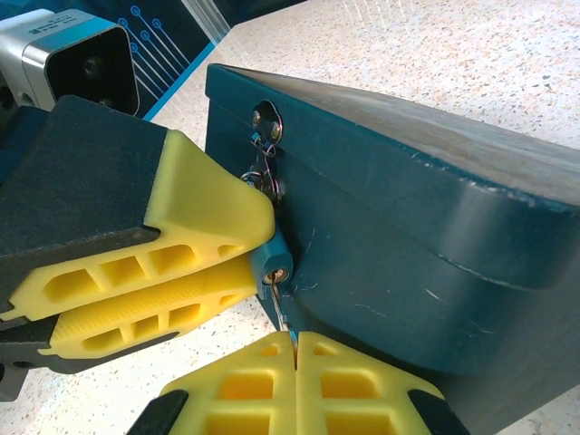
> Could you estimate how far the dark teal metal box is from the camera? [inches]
About 2.4 in.
